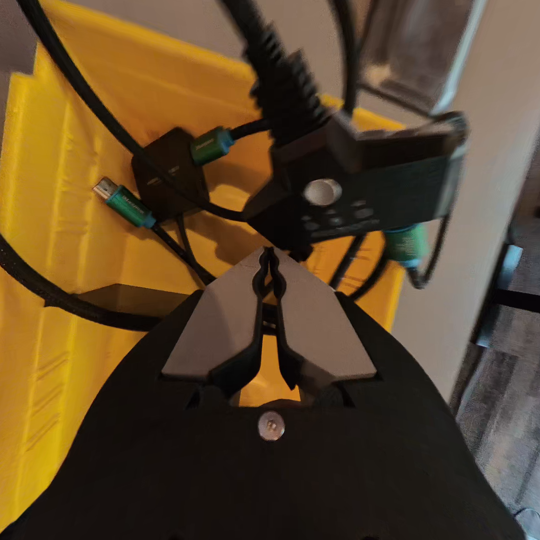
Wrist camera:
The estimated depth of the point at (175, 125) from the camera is 17 cm.
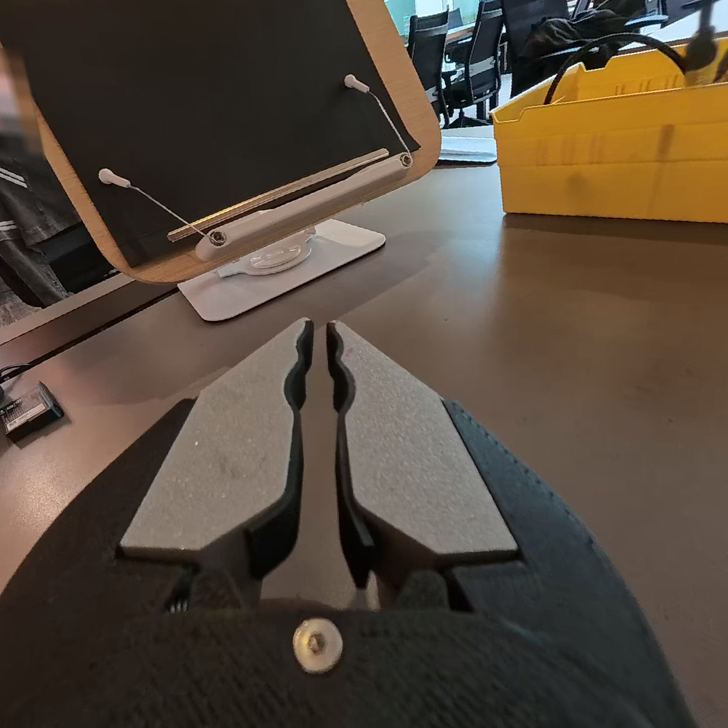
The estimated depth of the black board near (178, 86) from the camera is 31 cm.
